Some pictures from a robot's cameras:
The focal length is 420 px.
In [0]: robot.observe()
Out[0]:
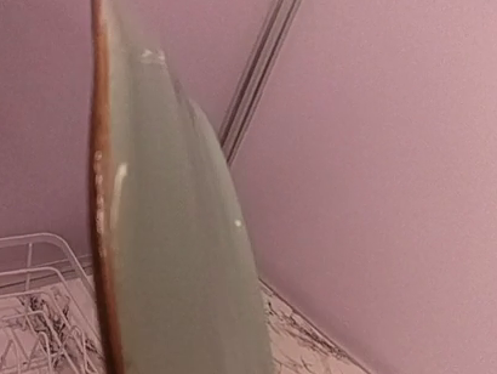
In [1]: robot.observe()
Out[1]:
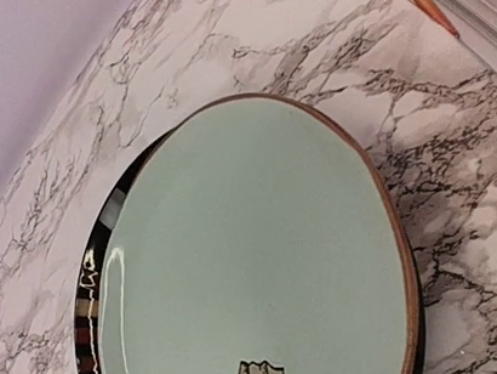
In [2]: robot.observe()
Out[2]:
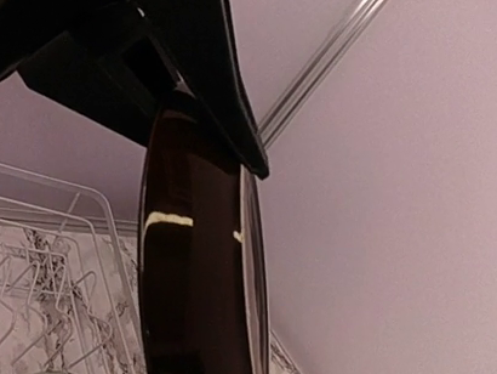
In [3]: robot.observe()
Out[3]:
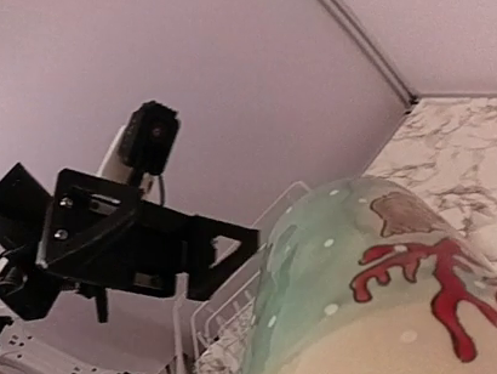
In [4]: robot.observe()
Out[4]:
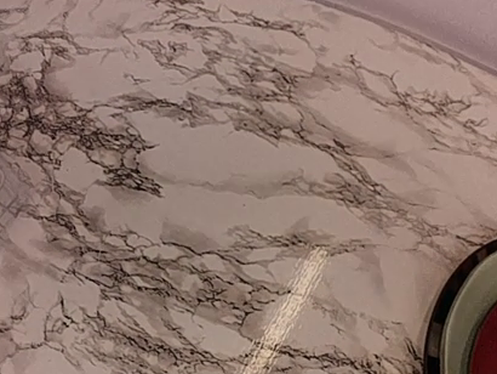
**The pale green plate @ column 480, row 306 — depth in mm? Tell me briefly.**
294 mm, roughly.

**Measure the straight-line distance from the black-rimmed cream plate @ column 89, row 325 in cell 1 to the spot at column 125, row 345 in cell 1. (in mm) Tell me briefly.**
~31 mm

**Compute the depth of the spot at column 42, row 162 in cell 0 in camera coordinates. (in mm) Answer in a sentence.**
The spot at column 42, row 162 in cell 0 sits about 469 mm away.

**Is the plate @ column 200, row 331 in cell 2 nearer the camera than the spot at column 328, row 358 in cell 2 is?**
Yes.

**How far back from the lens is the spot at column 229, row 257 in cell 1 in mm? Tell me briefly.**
Somewhere near 210 mm.

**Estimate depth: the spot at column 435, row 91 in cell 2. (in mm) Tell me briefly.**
Approximately 585 mm.

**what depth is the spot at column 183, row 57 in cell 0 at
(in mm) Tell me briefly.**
About 556 mm from the camera.

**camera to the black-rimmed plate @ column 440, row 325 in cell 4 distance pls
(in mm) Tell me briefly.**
293 mm or so.

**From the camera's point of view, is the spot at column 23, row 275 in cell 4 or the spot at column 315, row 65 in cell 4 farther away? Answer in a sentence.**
My answer is the spot at column 315, row 65 in cell 4.

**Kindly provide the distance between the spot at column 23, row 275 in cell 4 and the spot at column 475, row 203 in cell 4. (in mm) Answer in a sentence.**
The distance is about 443 mm.

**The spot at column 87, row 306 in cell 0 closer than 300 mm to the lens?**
No.

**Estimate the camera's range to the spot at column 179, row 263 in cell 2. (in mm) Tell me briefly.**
Estimated at 96 mm.

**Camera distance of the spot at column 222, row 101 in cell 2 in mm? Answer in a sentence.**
The spot at column 222, row 101 in cell 2 sits about 109 mm away.

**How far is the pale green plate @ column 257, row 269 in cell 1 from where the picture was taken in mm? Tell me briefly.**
Close to 198 mm.

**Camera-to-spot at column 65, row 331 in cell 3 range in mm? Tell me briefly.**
Roughly 743 mm from the viewpoint.

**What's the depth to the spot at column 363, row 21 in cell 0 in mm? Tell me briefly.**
Approximately 561 mm.

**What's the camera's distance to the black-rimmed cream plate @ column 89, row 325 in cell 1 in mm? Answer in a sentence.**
I'd say 249 mm.

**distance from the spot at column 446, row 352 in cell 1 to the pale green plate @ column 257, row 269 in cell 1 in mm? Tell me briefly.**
95 mm or so.

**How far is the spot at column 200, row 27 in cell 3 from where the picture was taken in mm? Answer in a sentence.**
It's 725 mm away.

